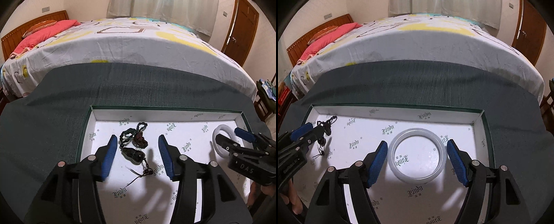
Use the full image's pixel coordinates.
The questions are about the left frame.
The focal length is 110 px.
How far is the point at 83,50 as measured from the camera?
302mm

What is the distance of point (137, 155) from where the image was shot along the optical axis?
4.88 inches

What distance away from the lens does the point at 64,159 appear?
0.117 m

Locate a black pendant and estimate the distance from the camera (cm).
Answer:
(133, 150), 12.9 cm

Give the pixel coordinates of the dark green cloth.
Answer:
(52, 120)

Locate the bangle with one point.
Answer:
(222,133)

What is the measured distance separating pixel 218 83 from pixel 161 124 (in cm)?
31.3

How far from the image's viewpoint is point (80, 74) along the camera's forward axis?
0.262 metres

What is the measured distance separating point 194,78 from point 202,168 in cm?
30.3

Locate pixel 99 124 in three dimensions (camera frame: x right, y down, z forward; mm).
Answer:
(-61, 21, 158)

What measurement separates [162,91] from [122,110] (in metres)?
0.126

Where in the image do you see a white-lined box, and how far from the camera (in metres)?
(165, 114), 0.156 metres

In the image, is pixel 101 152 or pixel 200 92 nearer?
pixel 101 152

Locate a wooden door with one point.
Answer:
(241, 31)

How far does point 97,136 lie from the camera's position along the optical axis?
145mm

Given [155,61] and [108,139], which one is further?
[155,61]

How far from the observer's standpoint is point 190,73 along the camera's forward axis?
30.8 cm

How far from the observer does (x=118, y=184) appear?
0.109m

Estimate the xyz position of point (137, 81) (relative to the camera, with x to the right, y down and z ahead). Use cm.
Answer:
(-0.1, -7.3, 25.3)

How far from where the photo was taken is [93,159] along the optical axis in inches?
2.84

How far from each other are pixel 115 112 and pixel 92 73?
0.600ft

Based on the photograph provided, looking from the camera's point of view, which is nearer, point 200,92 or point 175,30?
point 200,92

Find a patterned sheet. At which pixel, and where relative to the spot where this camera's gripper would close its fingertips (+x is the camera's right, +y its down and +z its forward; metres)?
(138, 43), offset (0.001, -0.251, 0.159)
